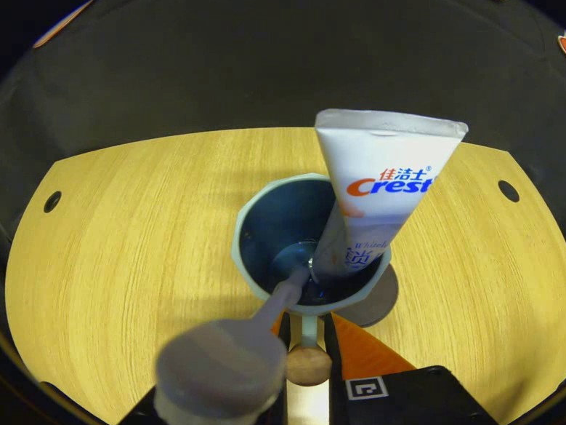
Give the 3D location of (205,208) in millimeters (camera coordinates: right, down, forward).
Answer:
(-112, -7, 320)

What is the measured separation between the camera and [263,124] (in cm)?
32.9

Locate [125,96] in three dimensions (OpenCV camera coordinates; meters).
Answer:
(-0.232, -0.188, 0.236)

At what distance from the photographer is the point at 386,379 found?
0.059 m

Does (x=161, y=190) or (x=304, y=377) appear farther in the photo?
(x=161, y=190)

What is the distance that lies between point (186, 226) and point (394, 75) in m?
0.364

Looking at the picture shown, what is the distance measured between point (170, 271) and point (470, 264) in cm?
41.4

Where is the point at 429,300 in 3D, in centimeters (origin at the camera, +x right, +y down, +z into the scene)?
(17.7, 12.2, 22.3)

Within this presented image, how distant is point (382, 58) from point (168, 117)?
1.007ft

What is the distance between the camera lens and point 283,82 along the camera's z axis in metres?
0.252

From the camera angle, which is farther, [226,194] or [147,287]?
[226,194]

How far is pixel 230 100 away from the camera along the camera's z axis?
0.276 m

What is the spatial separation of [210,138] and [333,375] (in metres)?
0.414

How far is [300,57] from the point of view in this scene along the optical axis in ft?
0.702

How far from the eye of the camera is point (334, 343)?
9.8 centimetres

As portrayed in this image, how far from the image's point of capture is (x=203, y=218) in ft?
1.021

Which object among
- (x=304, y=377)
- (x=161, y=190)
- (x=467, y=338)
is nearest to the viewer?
(x=304, y=377)

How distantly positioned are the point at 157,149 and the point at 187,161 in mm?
89

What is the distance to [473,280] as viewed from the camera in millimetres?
229

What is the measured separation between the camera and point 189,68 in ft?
0.714

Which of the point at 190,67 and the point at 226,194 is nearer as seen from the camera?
the point at 190,67

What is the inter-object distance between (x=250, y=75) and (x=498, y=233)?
0.471 meters

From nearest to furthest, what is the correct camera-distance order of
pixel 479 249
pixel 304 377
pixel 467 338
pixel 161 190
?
pixel 304 377 → pixel 467 338 → pixel 479 249 → pixel 161 190
